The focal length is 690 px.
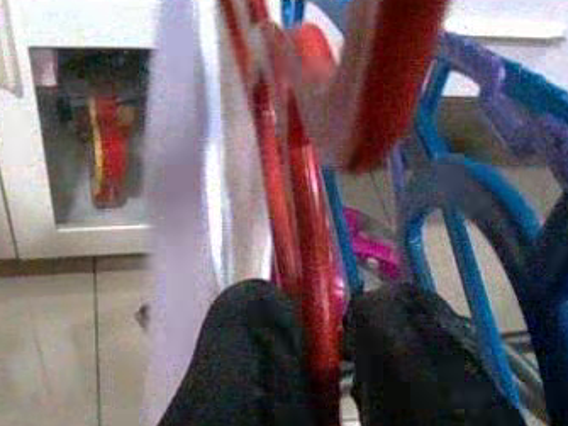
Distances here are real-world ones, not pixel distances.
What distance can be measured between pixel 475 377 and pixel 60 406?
958 millimetres

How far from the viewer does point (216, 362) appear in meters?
0.072

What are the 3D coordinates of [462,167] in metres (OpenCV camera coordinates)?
(0.027, -0.007, 0.105)

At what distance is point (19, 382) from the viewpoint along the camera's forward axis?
940 millimetres

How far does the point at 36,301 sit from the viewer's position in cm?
103.9

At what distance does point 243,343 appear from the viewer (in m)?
0.074

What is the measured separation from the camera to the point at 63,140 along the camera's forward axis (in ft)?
3.213

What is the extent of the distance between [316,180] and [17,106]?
847 millimetres

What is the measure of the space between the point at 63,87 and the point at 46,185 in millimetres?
144

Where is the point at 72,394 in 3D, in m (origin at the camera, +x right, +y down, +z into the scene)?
(-0.303, 0.258, 0.948)

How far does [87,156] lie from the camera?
3.337ft

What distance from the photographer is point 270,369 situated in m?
0.072

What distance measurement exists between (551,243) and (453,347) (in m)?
0.017

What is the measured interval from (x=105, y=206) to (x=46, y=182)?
0.407 ft

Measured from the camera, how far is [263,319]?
0.079 m

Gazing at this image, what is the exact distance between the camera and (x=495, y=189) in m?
0.097

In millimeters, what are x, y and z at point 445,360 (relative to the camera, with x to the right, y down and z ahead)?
(17, 16, 73)

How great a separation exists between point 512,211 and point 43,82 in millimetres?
864
